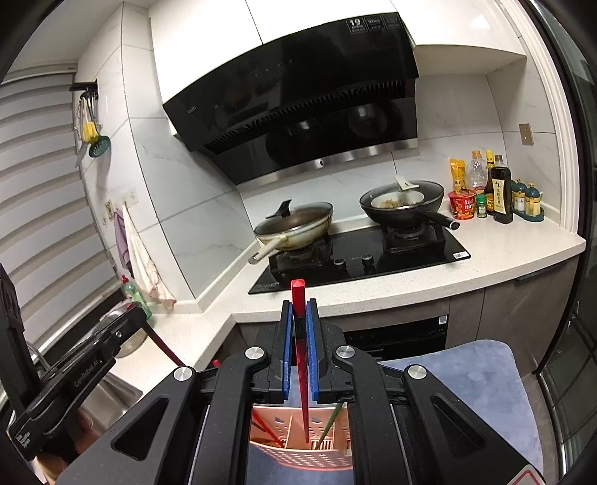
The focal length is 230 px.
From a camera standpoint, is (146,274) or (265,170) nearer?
(146,274)

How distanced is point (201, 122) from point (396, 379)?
92.5 centimetres

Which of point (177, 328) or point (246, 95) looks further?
point (177, 328)

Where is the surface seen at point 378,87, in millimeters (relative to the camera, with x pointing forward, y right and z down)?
(627, 276, -571)

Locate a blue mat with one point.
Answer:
[481, 376]

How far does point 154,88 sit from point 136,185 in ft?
1.436

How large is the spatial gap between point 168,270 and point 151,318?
0.309 metres

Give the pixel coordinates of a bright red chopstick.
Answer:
(301, 373)

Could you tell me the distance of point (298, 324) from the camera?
116 millimetres

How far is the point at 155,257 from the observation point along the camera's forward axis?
28.80 inches

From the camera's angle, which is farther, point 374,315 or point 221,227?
point 221,227

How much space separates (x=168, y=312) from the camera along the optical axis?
835mm

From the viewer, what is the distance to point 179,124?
709 millimetres

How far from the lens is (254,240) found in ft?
4.106

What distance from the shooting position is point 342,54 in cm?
50.5

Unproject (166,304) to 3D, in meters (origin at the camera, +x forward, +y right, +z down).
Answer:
(0.787, -0.527, 0.212)

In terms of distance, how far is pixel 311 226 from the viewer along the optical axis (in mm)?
789

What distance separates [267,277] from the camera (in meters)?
0.893

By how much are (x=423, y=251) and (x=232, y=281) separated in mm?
762
